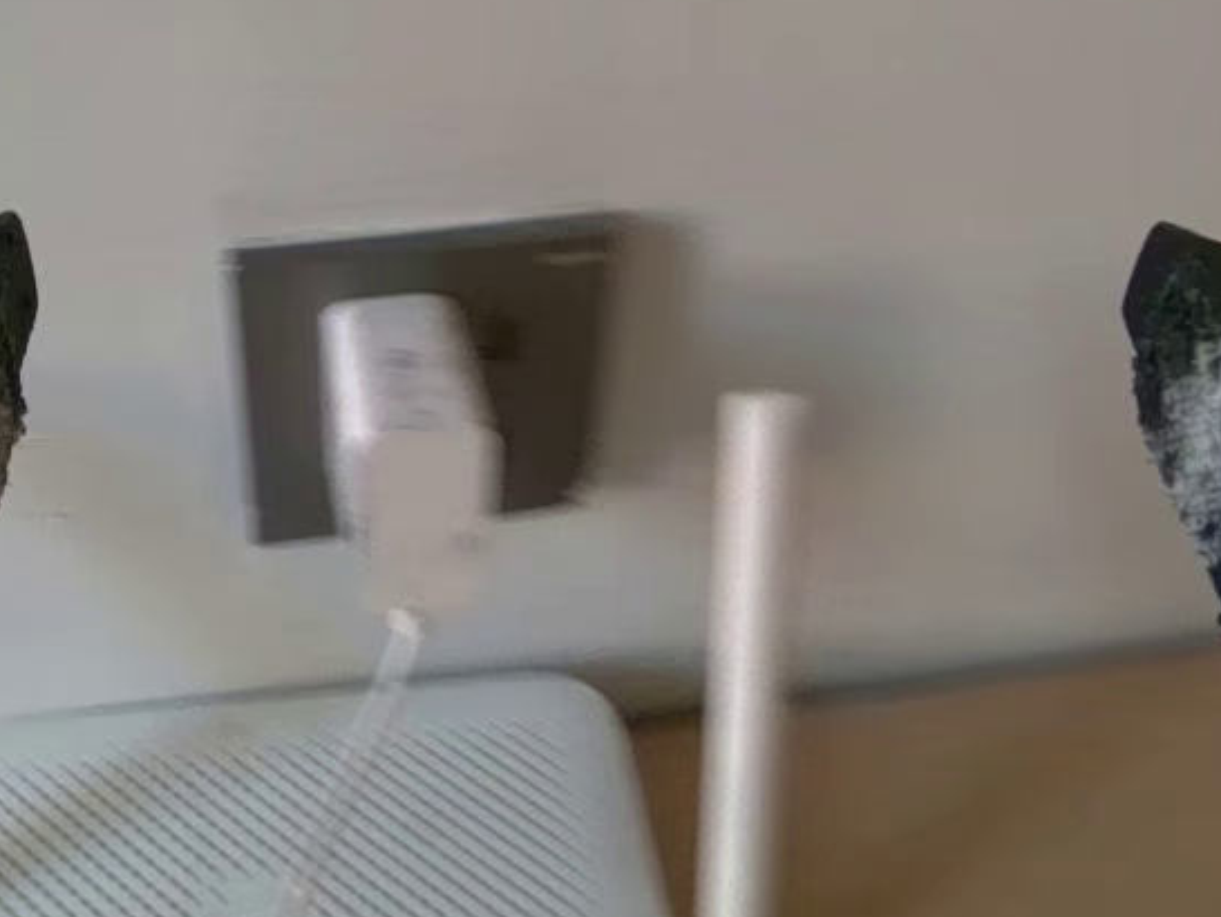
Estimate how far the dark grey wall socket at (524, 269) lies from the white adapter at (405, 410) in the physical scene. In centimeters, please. 4.9cm.
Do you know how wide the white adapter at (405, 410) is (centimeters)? 3.5cm.
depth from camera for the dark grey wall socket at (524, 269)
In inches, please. 12.9in.
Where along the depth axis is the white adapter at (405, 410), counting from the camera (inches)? 11.8in.
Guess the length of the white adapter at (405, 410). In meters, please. 0.067m.
